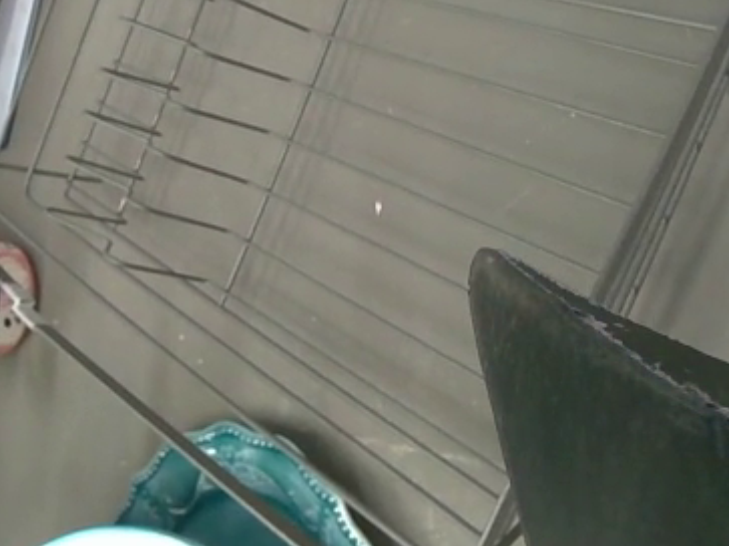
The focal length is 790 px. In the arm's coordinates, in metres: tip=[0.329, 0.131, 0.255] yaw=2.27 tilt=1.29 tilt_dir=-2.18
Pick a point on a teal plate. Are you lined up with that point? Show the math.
Teal plate: pixel (175, 498)
Spot straight below the gripper: (616, 348)
Offset right in the image ≈ -0.246 m
Offset up in the image ≈ -0.072 m
Image right, in the arm's axes = (cos(yaw), sin(yaw)) = (cos(2.27), sin(2.27)) = (-0.644, 0.765)
Image up, in the arm's axes = (-sin(yaw), cos(yaw)) = (-0.765, -0.644)
Move = offset right * image right + offset up * image up = -0.246 * (-0.644, 0.765) + (-0.072) * (-0.765, -0.644) = (0.214, -0.142) m
Goal = tip + move = (0.329, 0.131) + (0.214, -0.142) = (0.543, -0.011) m
Length of the move = sqrt(0.214^2 + (-0.142)^2) = 0.257 m
Lined up (within 0.02 m)? 0.257 >= 0.02, so no
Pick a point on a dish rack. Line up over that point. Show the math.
Dish rack: pixel (330, 67)
Spot straight below the gripper: (616, 348)
Offset right in the image ≈ -0.133 m
Offset up in the image ≈ 0.163 m
Image right, in the arm's axes = (cos(yaw), sin(yaw)) = (cos(2.27), sin(2.27)) = (-0.644, 0.765)
Image up, in the arm's axes = (-sin(yaw), cos(yaw)) = (-0.765, -0.644)
Move = offset right * image right + offset up * image up = -0.133 * (-0.644, 0.765) + 0.163 * (-0.765, -0.644) = (-0.039, -0.207) m
Goal = tip + move = (0.329, 0.131) + (-0.039, -0.207) = (0.290, -0.076) m
Length of the move = sqrt((-0.039)^2 + (-0.207)^2) = 0.211 m
Lined up already (within 0.02 m)? 0.211 >= 0.02, so no
